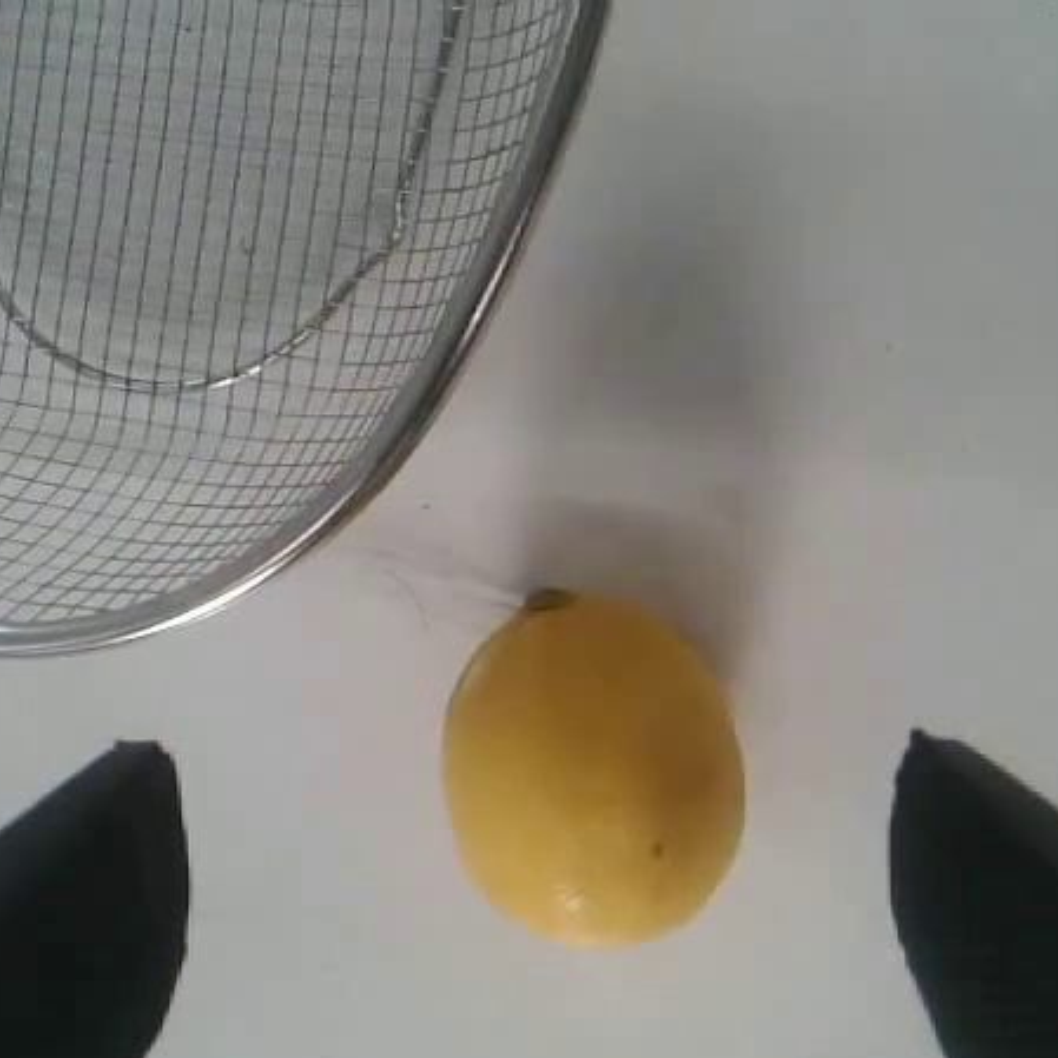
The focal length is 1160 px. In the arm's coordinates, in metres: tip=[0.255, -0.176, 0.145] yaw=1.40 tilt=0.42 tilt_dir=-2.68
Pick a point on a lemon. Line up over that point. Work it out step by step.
Lemon: pixel (592, 759)
Spot straight below the gripper: (665, 678)
Error right in the image ≈ -0.012 m
Error up in the image ≈ -0.014 m
Image right, in the arm's axes = (cos(yaw), sin(yaw)) = (cos(1.40), sin(1.40)) = (0.170, 0.985)
Image up, in the arm's axes = (-sin(yaw), cos(yaw)) = (-0.985, 0.170)
Move = error right * image right + error up * image up = -0.012 * (0.170, 0.985) + (-0.014) * (-0.985, 0.170) = (0.012, -0.014) m
Target = tip + move = (0.255, -0.176) + (0.012, -0.014) = (0.267, -0.190) m
Length of the move = sqrt(0.012^2 + (-0.014)^2) = 0.018 m
Lined up before the move (within 0.02 m)? 0.018 < 0.02, so yes
